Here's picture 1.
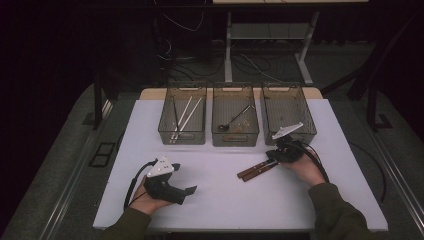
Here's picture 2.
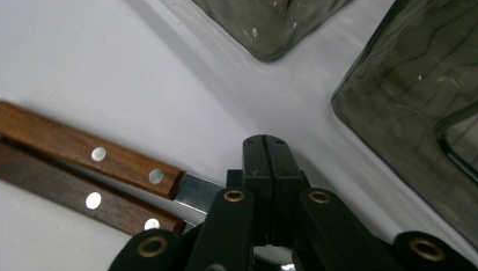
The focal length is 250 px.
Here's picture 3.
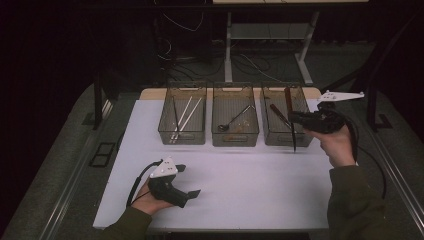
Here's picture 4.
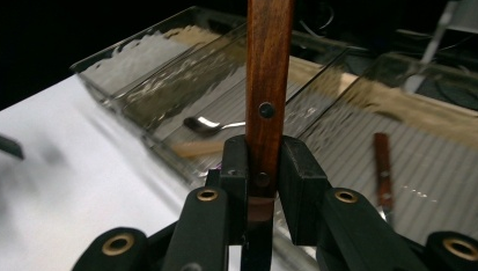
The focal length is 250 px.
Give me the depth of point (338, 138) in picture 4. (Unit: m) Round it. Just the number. 0.32
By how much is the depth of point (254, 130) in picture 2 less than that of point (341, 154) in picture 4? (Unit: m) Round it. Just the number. 0.19
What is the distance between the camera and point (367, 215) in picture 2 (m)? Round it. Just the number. 0.10
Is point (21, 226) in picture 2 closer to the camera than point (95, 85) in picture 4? Yes
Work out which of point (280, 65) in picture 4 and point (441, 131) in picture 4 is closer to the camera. point (280, 65) in picture 4
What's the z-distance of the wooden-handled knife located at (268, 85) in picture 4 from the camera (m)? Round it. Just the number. 0.08
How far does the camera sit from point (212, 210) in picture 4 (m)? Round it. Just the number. 0.06
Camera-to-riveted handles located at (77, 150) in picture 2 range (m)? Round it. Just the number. 0.11
